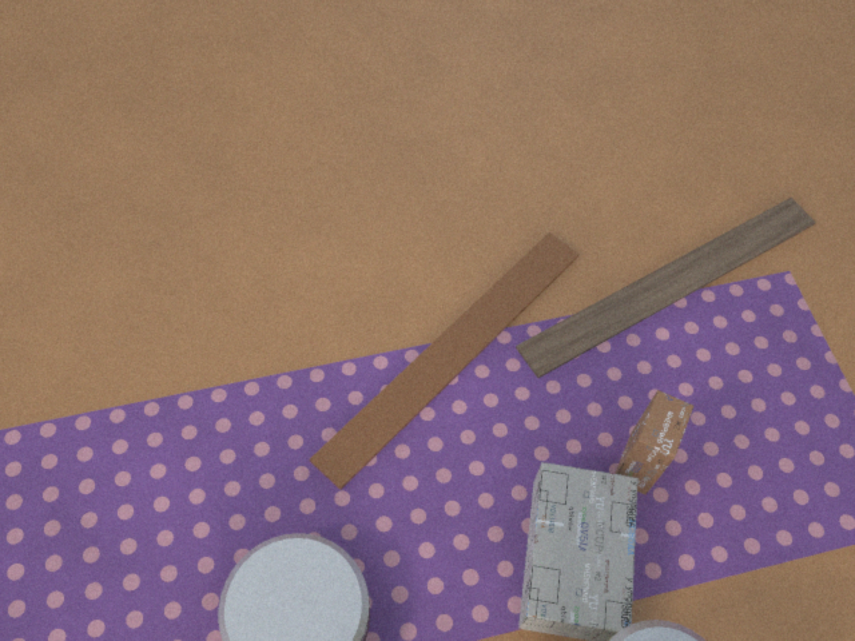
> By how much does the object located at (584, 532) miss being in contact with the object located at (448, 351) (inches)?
3 in
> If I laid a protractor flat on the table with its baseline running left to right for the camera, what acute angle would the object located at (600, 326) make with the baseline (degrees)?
31 degrees
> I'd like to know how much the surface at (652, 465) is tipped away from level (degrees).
90 degrees
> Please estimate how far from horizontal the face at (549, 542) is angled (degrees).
0 degrees
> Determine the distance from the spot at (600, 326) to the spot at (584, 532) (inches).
6 in
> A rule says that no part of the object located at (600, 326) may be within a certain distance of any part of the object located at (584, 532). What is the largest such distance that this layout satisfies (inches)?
3 in
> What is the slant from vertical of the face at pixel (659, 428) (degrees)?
90 degrees
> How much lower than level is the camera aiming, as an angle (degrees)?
61 degrees
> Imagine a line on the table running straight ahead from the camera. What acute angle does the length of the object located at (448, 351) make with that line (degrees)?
39 degrees
